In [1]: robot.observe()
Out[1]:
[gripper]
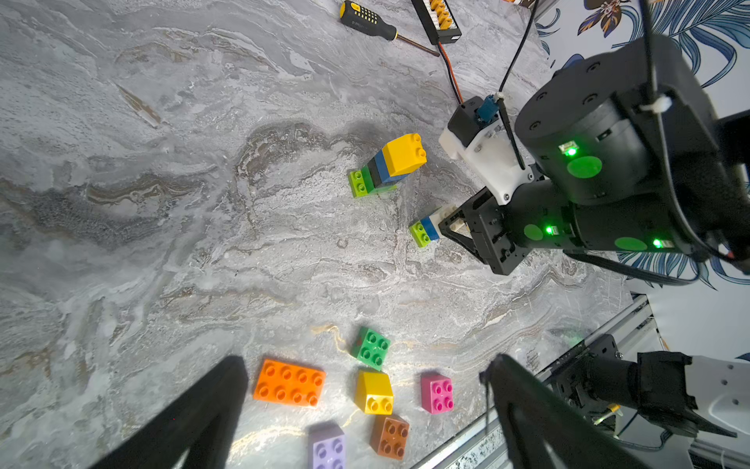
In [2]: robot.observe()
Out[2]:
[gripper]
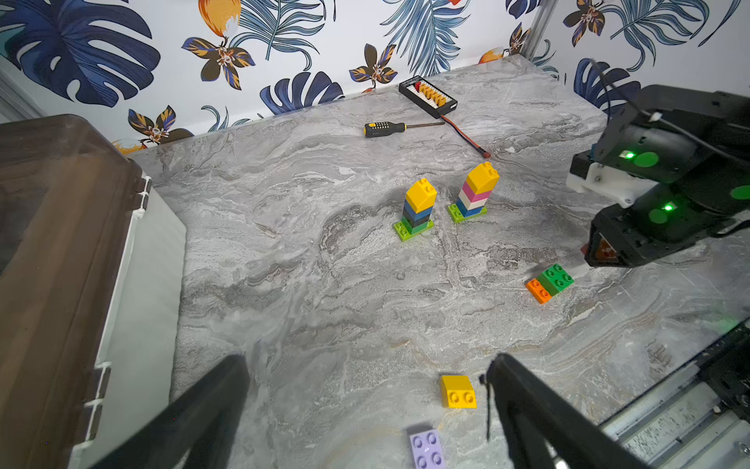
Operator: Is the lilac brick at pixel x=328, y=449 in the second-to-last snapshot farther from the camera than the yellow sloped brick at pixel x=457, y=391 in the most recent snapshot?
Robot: nope
